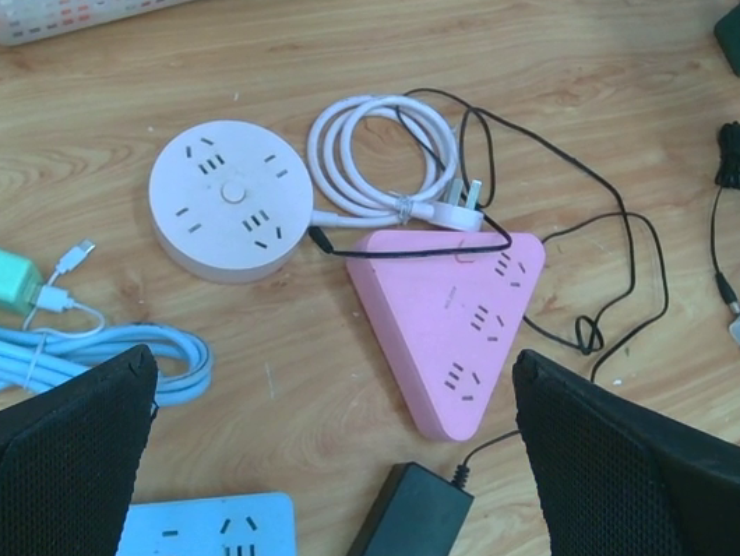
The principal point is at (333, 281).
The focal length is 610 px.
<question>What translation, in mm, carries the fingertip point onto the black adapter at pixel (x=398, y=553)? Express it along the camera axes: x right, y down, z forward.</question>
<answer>(36, 130, 177)</answer>
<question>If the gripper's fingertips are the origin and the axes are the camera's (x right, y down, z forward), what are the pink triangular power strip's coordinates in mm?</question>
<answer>(68, -6, 219)</answer>
